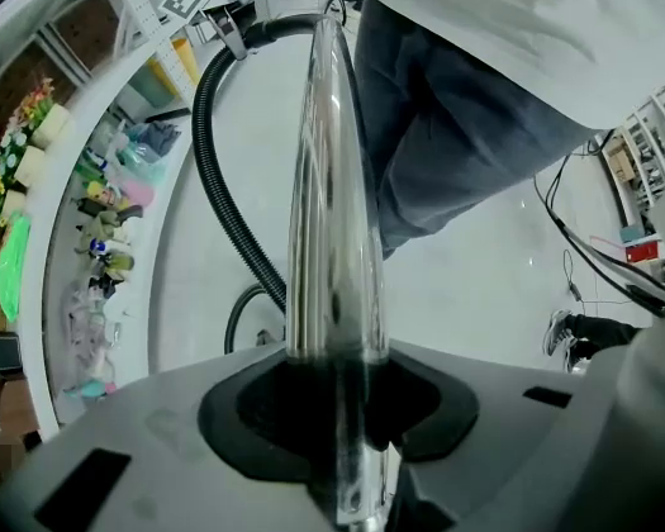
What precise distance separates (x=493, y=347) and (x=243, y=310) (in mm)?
1132

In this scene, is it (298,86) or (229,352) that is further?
(298,86)

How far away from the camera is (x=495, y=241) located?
0.796 meters

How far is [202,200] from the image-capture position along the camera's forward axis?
0.773 metres

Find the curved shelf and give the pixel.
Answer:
[34,302]

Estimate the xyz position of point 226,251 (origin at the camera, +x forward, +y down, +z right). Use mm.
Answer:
(752, -55, -450)

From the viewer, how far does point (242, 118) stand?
835 mm

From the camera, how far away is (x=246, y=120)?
834mm

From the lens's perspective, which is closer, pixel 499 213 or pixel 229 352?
pixel 229 352

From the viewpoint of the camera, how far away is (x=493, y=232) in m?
0.801

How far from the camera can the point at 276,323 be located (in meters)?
0.725

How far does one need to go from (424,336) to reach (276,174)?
956 millimetres

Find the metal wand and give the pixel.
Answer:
[332,215]

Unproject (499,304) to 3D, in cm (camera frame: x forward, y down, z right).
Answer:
(75.8, 20.6, 80.5)

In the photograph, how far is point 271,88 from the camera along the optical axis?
2.853 ft

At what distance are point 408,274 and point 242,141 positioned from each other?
103.4 cm

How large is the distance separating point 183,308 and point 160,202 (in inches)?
18.08

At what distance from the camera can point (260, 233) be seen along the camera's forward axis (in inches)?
30.15
